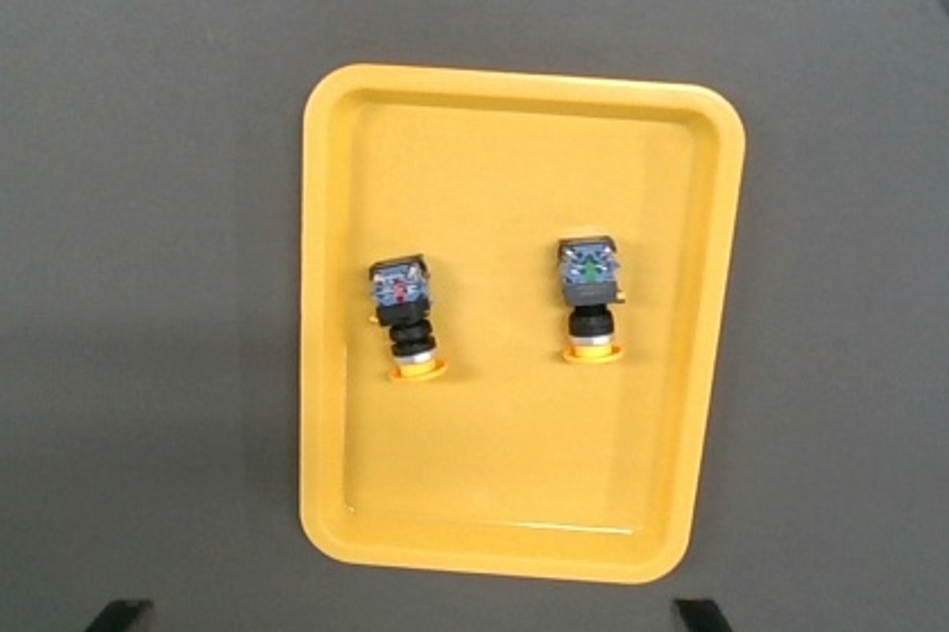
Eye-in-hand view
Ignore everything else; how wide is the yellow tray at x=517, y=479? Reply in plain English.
I'd put it at 0.26 m.
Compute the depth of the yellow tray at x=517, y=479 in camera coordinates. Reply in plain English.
0.61 m.
